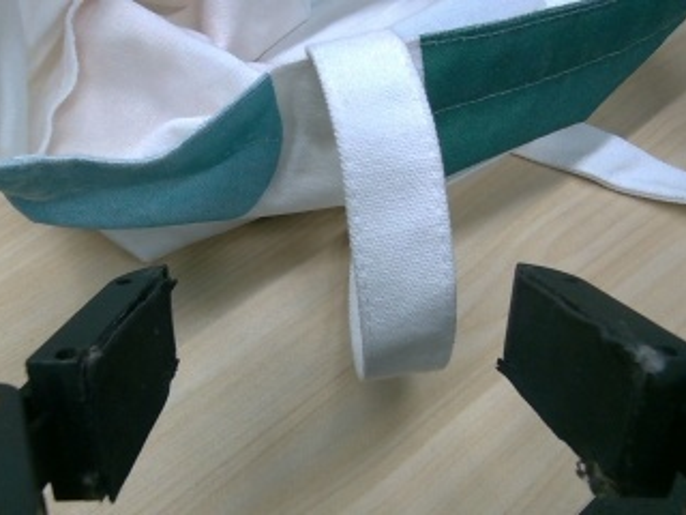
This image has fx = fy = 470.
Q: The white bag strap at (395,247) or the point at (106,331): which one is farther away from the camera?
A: The white bag strap at (395,247) is the more distant one.
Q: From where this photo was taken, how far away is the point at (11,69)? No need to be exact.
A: I'd estimate 15 centimetres.
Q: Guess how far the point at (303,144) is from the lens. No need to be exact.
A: It's roughly 15 centimetres from the lens.
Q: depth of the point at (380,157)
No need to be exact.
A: Estimated at 10 centimetres.
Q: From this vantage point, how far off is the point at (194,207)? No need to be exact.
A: 15 centimetres or so.
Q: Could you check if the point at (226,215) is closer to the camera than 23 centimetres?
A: yes
